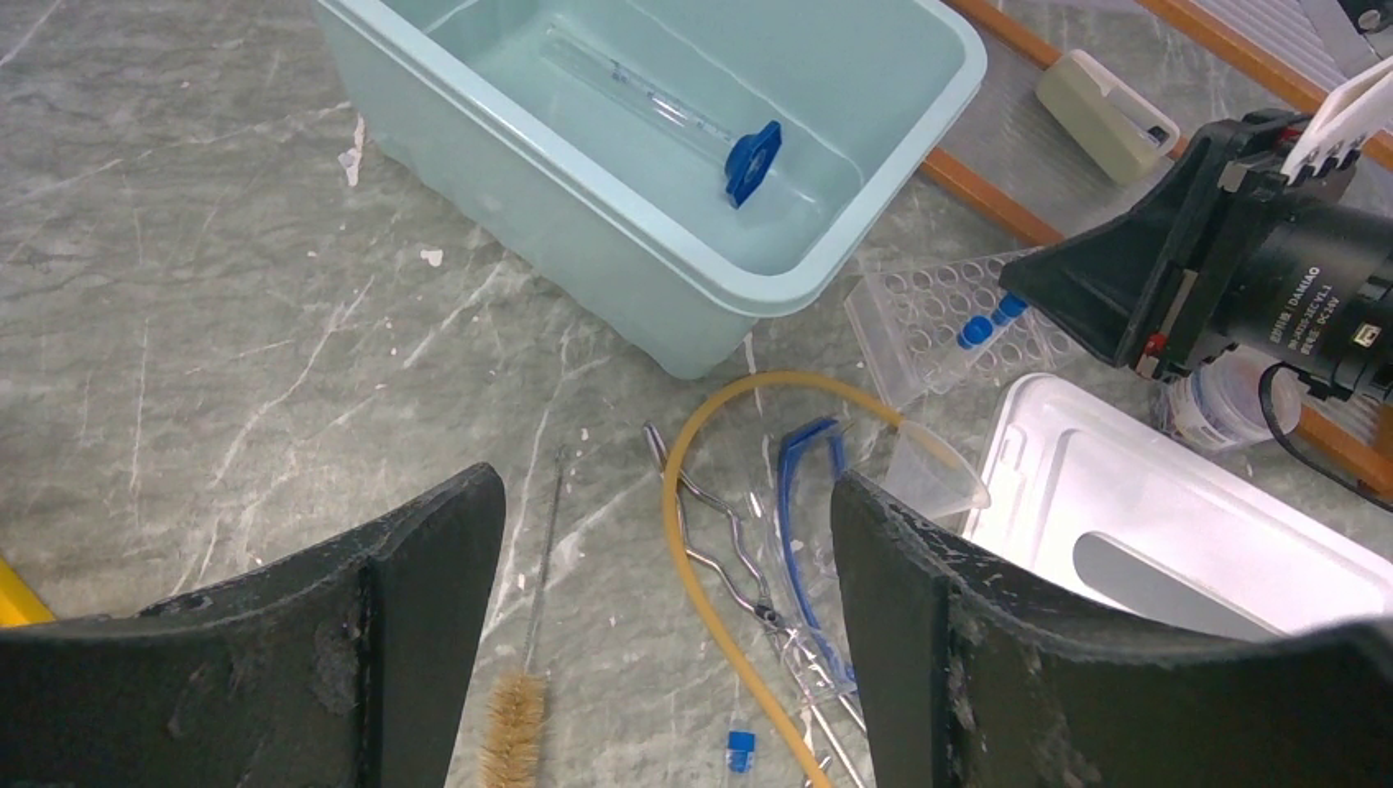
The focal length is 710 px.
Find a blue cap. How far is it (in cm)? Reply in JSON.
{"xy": [756, 148], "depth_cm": 42.0}
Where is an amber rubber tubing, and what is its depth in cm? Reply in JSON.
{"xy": [771, 378], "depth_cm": 41.0}
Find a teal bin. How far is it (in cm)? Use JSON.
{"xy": [587, 184], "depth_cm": 26.6}
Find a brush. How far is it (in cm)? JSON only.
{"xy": [510, 754], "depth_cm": 30.6}
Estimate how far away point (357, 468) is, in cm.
35.0
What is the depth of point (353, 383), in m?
0.366
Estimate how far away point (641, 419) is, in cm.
39.1
